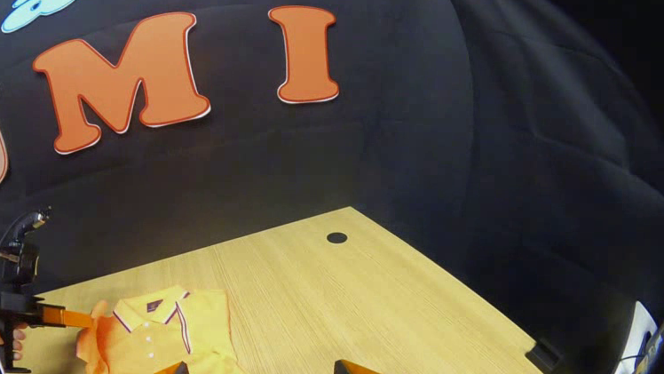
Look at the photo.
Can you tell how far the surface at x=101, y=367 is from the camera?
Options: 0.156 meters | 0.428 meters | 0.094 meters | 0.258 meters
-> 0.258 meters
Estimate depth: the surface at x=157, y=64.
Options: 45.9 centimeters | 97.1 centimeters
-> 45.9 centimeters
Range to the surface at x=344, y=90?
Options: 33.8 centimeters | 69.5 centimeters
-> 69.5 centimeters
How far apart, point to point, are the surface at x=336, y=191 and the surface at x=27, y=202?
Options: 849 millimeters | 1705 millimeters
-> 849 millimeters
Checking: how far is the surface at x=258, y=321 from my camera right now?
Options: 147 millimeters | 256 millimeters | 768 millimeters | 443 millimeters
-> 443 millimeters
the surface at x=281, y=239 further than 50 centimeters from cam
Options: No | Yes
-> Yes
